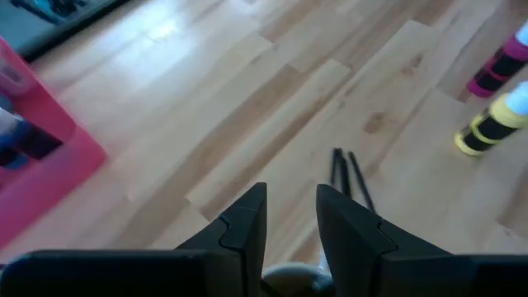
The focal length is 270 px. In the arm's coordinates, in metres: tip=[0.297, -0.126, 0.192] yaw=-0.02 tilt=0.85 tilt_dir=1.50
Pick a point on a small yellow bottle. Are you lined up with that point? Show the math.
Small yellow bottle: pixel (503, 118)
Going straight down, the gripper lands at: (268, 255)
Offset right in the picture ≈ 0.218 m
Offset up in the picture ≈ 0.108 m
Picture right, in the arm's axes = (cos(yaw), sin(yaw)) = (cos(-0.02), sin(-0.02)) = (1.000, -0.020)
Picture up, in the arm's axes = (-sin(yaw), cos(yaw)) = (0.020, 1.000)
Move = offset right * picture right + offset up * picture up = 0.218 * (1.000, -0.020) + 0.108 * (0.020, 1.000) = (0.220, 0.104) m
Goal = tip + move = (0.297, -0.126) + (0.220, 0.104) = (0.517, -0.022) m
Length of the move = sqrt(0.220^2 + 0.104^2) = 0.243 m
Lined up (within 0.02 m)? 0.243 >= 0.02, so no
